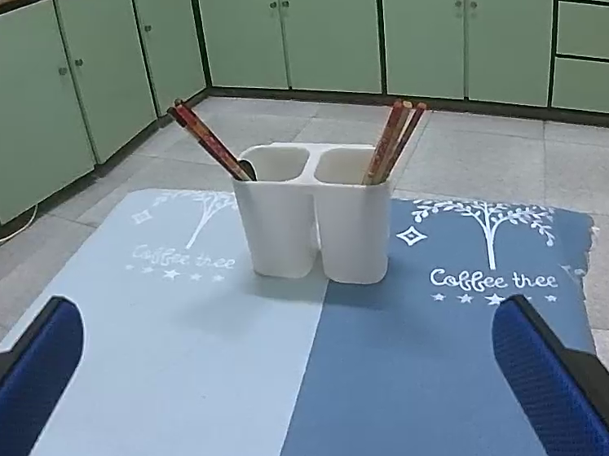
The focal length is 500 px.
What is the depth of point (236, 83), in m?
2.515
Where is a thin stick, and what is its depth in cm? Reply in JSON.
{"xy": [398, 107], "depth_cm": 35.7}
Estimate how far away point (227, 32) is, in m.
2.397
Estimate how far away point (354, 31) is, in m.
2.115
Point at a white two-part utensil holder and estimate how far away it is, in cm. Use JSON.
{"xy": [307, 206], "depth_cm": 46.4}
